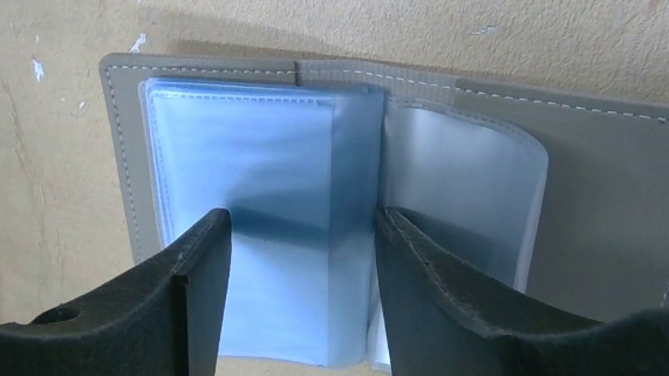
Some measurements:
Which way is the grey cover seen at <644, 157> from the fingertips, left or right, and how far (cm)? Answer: With respect to the gripper tips, the lateral displacement of the grey cover seen at <644, 157> is 7.8cm to the right.
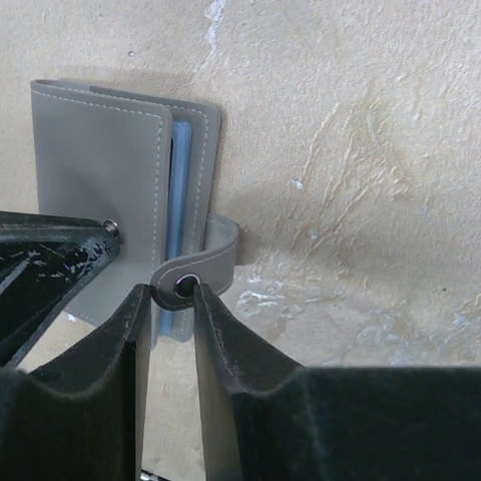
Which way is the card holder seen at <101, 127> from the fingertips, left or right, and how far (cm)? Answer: With respect to the gripper tips, the lateral displacement of the card holder seen at <101, 127> is 2.7cm to the left.
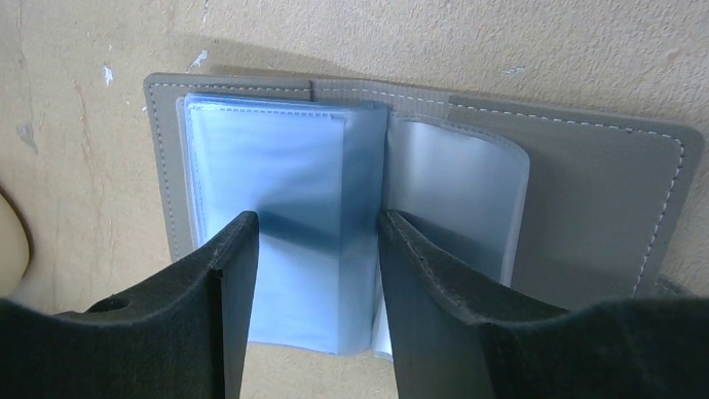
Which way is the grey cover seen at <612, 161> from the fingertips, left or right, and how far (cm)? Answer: With respect to the gripper tips, the lateral displacement of the grey cover seen at <612, 161> is 7.7cm to the right.
